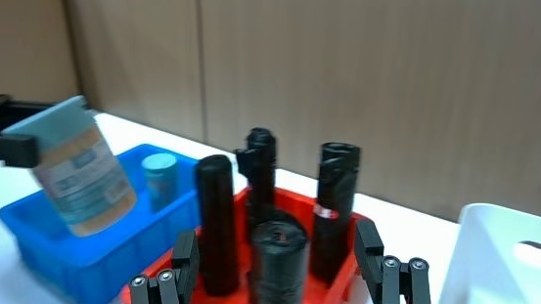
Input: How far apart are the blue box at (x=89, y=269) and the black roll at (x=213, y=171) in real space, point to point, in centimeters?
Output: roughly 16.3 cm
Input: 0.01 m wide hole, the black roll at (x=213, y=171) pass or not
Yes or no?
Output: No
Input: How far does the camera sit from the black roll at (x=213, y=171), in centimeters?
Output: The camera is 38.4 cm from the black roll at (x=213, y=171).
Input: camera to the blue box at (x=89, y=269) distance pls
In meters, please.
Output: It's roughly 0.389 m from the lens.
